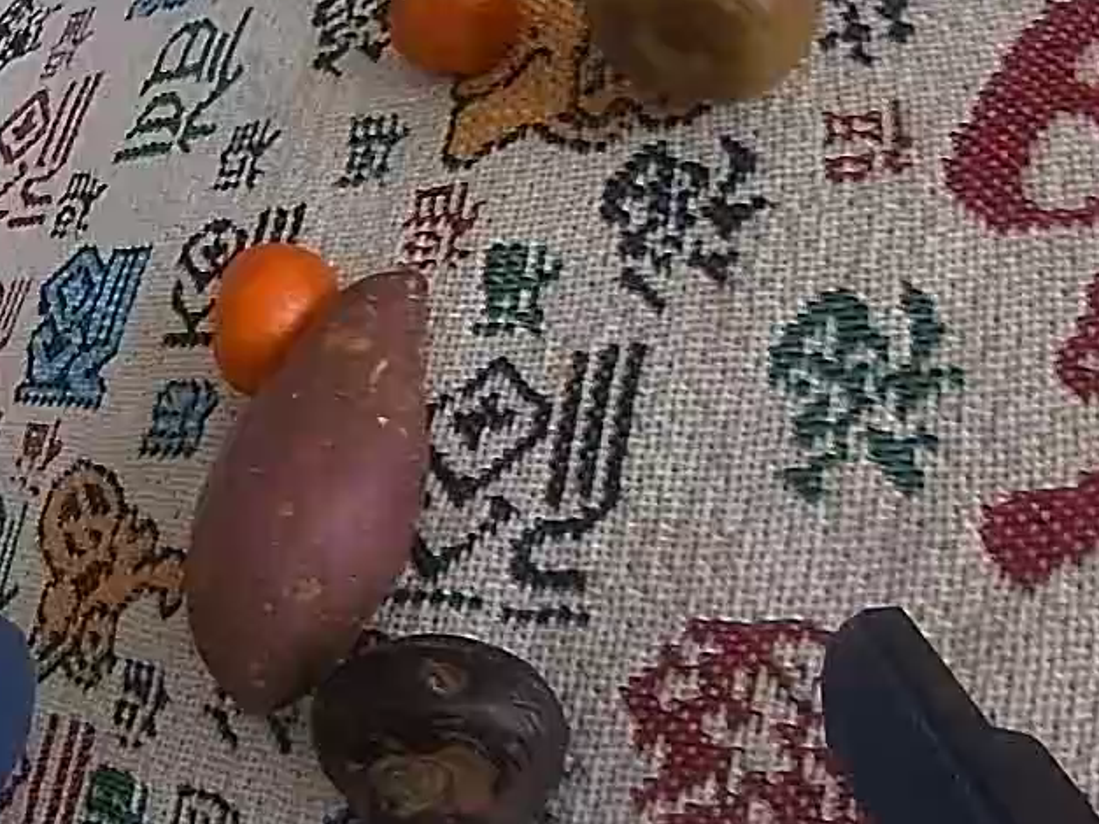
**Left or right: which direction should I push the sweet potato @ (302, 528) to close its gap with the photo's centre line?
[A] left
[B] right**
[B]

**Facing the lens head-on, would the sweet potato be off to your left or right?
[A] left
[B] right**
[B]

